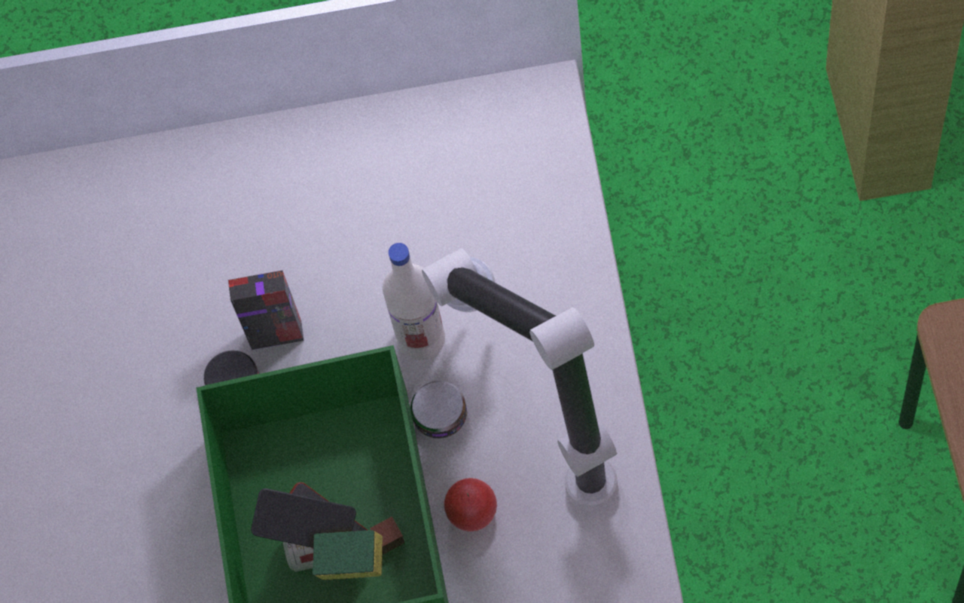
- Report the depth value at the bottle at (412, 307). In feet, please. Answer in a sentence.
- By my estimate, the bottle at (412, 307) is 11.0 ft from the camera.
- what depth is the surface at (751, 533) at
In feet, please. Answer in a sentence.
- Measured from the camera, the surface at (751, 533) is 13.8 ft away.
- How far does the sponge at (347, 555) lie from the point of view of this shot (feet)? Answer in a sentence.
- From the lens, the sponge at (347, 555) is about 10.6 ft away.
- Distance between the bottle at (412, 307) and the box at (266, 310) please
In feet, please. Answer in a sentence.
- The Euclidean distance from the bottle at (412, 307) to the box at (266, 310) measures 0.8 ft.
